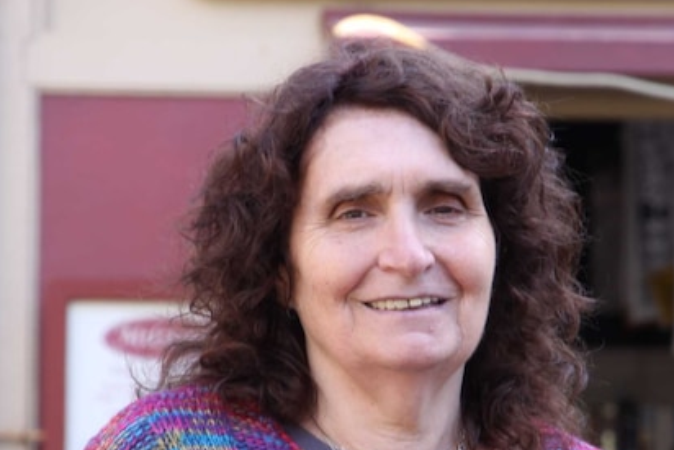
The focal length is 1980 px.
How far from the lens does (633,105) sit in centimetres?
464

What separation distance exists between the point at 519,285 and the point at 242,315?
0.37 meters

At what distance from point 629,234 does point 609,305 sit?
1.88 feet

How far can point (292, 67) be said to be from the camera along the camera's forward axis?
4.52 meters

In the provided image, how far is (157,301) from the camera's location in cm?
439

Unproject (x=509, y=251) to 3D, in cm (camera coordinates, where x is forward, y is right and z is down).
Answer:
(237, 21, 3)

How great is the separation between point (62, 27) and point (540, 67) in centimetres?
107

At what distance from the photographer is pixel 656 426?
7506 mm

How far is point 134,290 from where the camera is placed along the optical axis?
4339mm

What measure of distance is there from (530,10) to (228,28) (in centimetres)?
69

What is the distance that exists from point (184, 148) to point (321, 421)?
7.55 feet

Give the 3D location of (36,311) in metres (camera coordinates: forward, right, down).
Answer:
(4.38, -0.66, 0.19)

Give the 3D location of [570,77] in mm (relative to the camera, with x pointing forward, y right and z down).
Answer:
(4442, 522, -330)

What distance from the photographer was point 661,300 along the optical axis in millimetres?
6866

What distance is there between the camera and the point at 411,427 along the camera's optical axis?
219 centimetres

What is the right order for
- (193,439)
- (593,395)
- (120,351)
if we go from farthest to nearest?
1. (593,395)
2. (120,351)
3. (193,439)

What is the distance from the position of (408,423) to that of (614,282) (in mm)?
5403

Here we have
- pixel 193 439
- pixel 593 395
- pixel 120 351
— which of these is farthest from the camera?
pixel 593 395

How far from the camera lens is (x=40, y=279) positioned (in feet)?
14.4

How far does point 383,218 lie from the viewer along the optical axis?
214cm

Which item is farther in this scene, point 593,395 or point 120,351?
point 593,395

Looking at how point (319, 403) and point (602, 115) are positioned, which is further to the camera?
point (602, 115)

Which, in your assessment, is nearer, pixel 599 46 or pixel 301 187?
pixel 301 187
